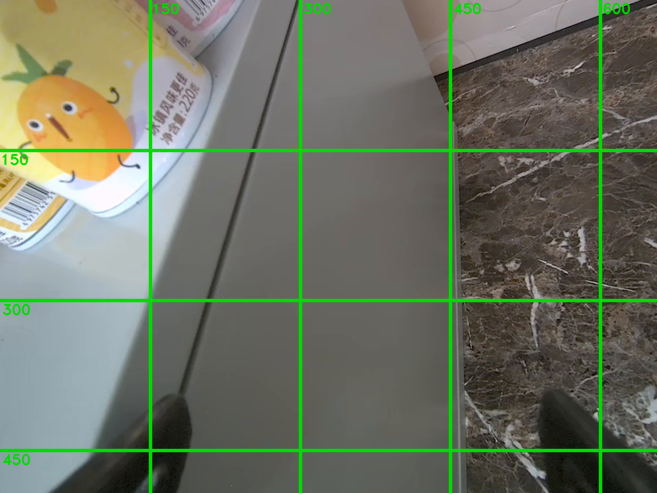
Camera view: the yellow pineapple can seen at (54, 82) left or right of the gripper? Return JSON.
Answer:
{"estimate": "left"}
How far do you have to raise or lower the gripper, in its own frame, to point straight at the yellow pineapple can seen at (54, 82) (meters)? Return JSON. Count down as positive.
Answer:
{"down_m": -0.070}
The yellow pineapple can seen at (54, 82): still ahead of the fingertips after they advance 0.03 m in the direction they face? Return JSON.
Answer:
{"estimate": true}
